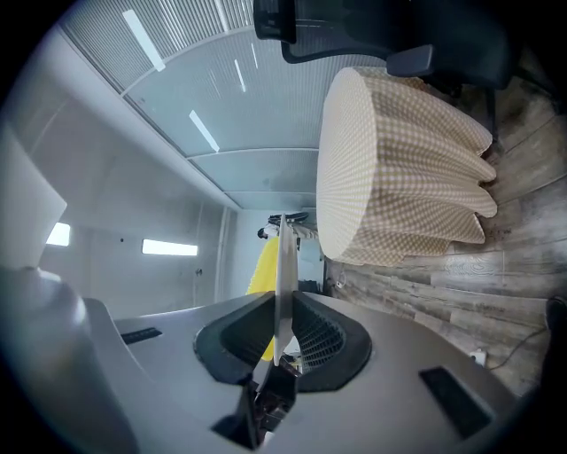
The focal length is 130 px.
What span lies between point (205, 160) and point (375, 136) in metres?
1.90

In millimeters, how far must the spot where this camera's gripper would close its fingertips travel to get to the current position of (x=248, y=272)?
3559

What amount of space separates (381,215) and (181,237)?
3625 mm

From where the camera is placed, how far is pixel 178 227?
262.9 centimetres

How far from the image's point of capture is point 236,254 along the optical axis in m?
3.45

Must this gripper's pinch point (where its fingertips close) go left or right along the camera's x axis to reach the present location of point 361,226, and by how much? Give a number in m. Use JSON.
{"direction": "right", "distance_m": 0.223}

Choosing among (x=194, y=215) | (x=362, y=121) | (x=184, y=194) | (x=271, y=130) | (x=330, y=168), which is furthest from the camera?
(x=194, y=215)

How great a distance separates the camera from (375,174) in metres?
0.26

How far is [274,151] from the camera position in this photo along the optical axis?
53.48 inches

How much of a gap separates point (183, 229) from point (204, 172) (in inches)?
70.28

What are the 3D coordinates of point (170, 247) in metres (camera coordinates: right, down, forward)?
(-1.785, 0.349, 1.723)

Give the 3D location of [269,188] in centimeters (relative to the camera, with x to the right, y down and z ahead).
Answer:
(-24.5, -64.4, 225.6)

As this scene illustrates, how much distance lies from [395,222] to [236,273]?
3.68m

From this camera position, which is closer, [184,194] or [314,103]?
[314,103]

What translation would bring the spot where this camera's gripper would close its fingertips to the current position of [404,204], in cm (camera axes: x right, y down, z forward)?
(32.7, -11.0, 17.6)

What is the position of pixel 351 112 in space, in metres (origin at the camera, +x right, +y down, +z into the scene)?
(0.228, -0.384, 0.343)

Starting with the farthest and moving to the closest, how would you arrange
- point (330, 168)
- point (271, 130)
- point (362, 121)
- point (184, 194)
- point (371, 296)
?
point (184, 194) > point (371, 296) > point (271, 130) > point (330, 168) > point (362, 121)

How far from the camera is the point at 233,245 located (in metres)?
3.50

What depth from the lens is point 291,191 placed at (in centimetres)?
234.2

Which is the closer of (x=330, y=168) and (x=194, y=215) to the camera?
(x=330, y=168)

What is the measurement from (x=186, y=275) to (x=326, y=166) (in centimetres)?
397.2

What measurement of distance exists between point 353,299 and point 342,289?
45.4 centimetres

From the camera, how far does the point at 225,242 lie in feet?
10.54

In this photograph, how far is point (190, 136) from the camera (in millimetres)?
1077

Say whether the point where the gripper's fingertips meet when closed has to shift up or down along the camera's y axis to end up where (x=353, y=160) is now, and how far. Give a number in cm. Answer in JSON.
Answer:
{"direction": "up", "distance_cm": 25.8}

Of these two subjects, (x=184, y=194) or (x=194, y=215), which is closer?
(x=184, y=194)

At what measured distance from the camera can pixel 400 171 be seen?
0.789 ft
